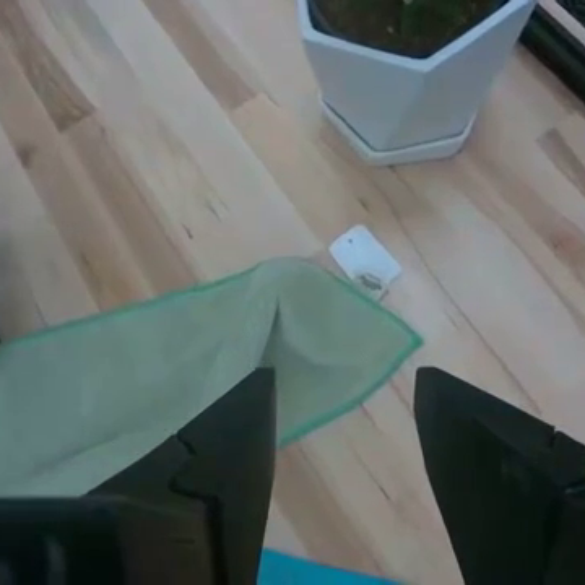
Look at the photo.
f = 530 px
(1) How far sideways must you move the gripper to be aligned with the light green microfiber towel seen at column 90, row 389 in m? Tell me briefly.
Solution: Something like 0.17 m to the left.
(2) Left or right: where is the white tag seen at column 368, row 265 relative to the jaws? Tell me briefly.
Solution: The answer is right.
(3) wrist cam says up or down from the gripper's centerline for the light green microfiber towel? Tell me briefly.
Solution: I'd say down.
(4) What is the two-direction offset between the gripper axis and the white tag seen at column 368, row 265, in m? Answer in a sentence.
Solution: It's 0.04 m to the right and 0.06 m down in the gripper's frame.
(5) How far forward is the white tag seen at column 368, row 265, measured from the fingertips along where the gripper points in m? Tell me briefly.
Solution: 0.28 m along the approach axis.
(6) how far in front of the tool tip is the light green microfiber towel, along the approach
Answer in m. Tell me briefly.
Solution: 0.26 m.
